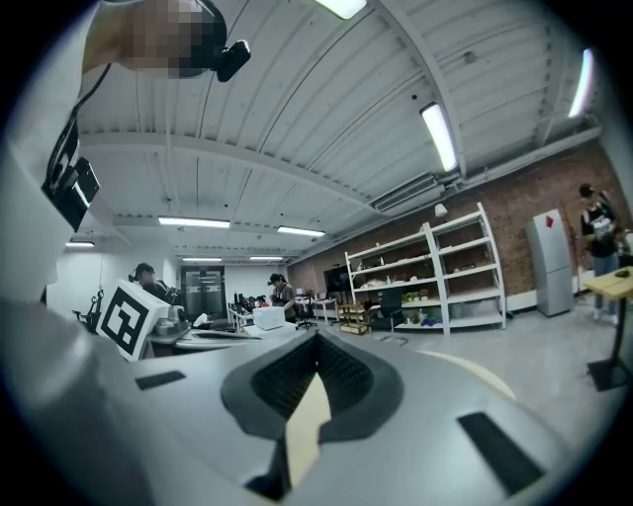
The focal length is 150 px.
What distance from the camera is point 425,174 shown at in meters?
2.075

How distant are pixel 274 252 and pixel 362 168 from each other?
4133mm

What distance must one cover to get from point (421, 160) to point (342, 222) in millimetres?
2383

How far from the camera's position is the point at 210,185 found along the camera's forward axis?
1845mm

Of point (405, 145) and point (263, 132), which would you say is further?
point (405, 145)

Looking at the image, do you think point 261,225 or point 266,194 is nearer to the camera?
point 266,194

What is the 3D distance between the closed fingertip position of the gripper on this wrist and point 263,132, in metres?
1.928

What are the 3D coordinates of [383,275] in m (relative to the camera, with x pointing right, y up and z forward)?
(1.610, -0.480, 3.517)

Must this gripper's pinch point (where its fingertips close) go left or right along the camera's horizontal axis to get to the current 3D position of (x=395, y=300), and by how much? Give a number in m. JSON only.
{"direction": "right", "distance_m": 1.361}

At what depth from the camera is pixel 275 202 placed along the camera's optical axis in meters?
2.651

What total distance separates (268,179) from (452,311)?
3751 mm

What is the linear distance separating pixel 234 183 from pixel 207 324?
4.425 meters

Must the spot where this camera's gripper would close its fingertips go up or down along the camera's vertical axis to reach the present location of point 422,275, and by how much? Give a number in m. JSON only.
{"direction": "down", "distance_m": 0.357}

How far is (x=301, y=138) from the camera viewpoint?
1.466m

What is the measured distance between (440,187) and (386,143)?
1.457 m

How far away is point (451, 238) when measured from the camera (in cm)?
236.4

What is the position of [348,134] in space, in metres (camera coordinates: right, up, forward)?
(0.360, 1.433, 1.469)

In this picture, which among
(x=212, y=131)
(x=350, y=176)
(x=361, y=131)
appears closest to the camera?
(x=212, y=131)

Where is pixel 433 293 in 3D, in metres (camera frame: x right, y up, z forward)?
(2.351, -0.757, 2.562)

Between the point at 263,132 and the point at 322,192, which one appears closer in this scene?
the point at 263,132

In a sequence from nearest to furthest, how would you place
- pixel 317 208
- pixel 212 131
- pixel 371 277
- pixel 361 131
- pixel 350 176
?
pixel 212 131, pixel 361 131, pixel 350 176, pixel 317 208, pixel 371 277

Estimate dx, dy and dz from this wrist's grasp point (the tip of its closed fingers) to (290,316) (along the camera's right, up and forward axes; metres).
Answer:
(-0.443, -0.930, 2.186)

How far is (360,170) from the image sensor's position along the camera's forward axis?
6.904ft

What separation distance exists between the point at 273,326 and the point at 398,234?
3.218 metres

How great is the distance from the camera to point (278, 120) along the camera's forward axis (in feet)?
3.901

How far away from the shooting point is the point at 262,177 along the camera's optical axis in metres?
1.971

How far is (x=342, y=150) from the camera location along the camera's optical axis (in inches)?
67.25
